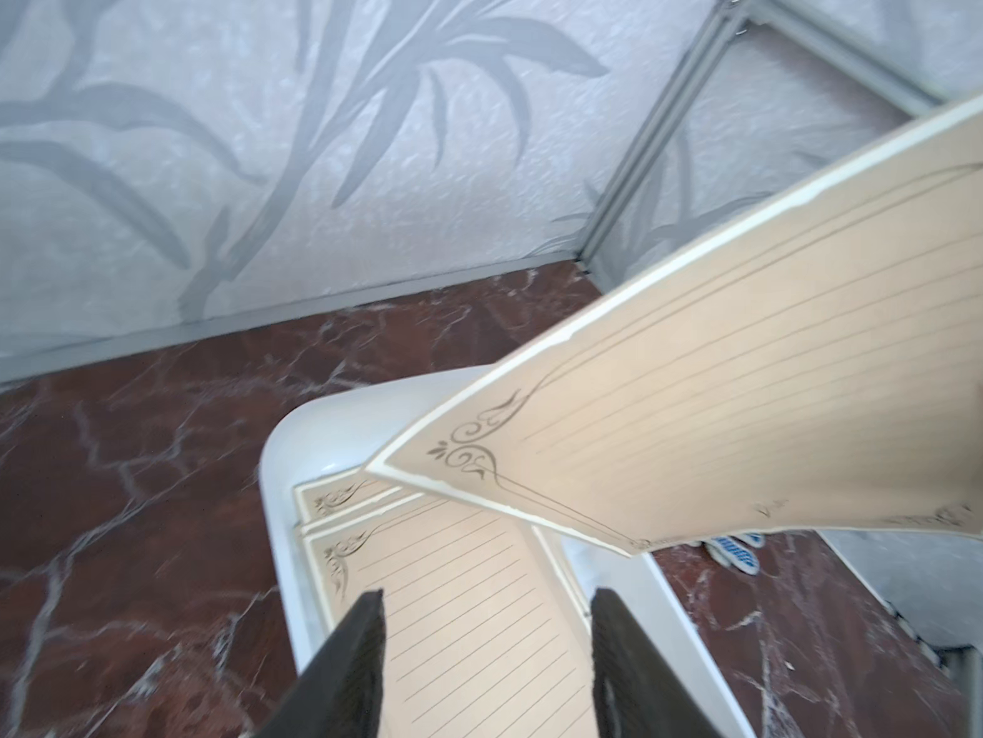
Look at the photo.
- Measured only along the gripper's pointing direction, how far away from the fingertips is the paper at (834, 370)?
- roughly 5 cm
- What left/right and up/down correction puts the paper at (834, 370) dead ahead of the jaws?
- 11 cm right / 3 cm up
